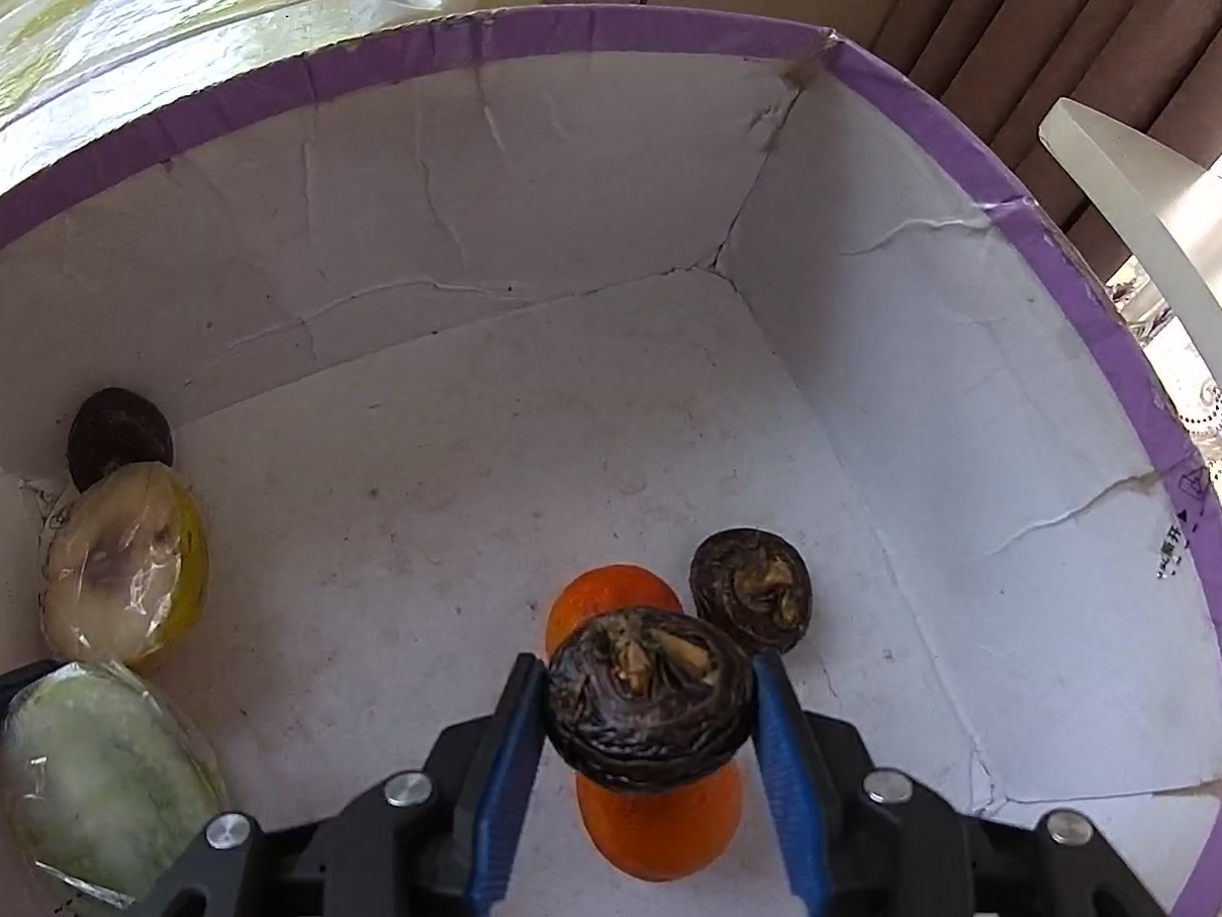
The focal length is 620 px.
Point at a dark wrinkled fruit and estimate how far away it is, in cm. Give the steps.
Pixel: (649, 713)
Opposite edges: (650, 607), (650, 793)
Apparent size = 793 - 607 = 186 px
Real size ~ 3.4 cm
Depth = focal length * real size / apparent size = 620 * 3.4 / 186 = 11.3 cm
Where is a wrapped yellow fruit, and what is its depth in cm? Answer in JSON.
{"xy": [123, 571], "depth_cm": 12.3}
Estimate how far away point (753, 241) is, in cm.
21.3
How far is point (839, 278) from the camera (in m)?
0.190
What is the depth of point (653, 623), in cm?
11.4
